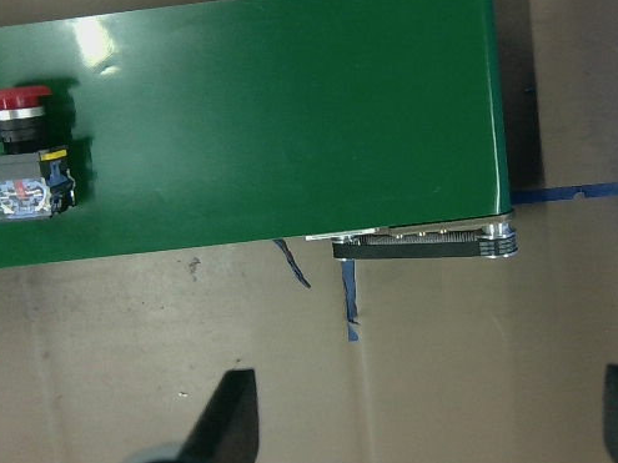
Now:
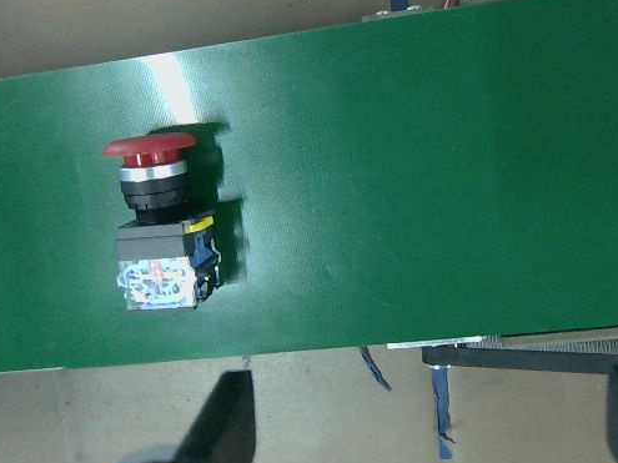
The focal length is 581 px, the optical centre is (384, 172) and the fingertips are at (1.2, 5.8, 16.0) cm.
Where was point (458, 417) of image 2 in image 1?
[363, 306]
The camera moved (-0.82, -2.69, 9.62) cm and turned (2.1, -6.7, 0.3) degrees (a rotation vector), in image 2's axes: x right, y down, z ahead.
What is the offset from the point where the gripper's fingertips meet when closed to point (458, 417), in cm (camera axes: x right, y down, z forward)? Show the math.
In image 1: (363, 306)
Lens distortion: small
Without the rotation = (363, 306) rotated by (-2.1, 6.7, -0.3) degrees = (432, 329)
Disparity in y = 329 - 417 = -88 px
Pixels from centre = 329 - 172 = 157 px
Depth = (focal length * move down - pixels from centre * move ahead) / disparity = (581 * (-2.69) - 157 * 9.62) / (-88) = (-1562.89 - 1510.34) / (-88) = -3073.23 / (-88) = 34.9 cm
Right of the camera = (x - centre x) * depth / focal length = (458 - 384) * 34.9 / 581 = 4.4 cm
Down from the camera = (y - centre y) * depth / focal length = (417 - 172) * 34.9 / 581 = 14.7 cm
Offset = (right, down, depth) - fingertips = (4.4, 14.7, 34.9) - (1.2, 5.8, 16.0) = (3.2, 8.9, 18.9) cm
Would closing now pinch that exact spot? no
